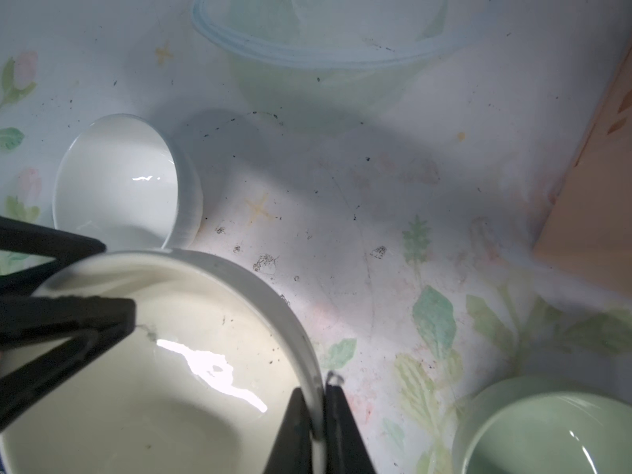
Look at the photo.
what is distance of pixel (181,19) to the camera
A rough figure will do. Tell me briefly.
Roughly 11 inches from the viewpoint.
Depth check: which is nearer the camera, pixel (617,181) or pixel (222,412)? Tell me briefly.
Should be pixel (222,412).
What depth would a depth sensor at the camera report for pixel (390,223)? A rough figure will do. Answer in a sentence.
I'd estimate 9 inches.
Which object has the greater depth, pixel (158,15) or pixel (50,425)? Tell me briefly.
Looks like pixel (158,15).
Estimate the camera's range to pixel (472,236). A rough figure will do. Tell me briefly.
Roughly 8 inches from the viewpoint.
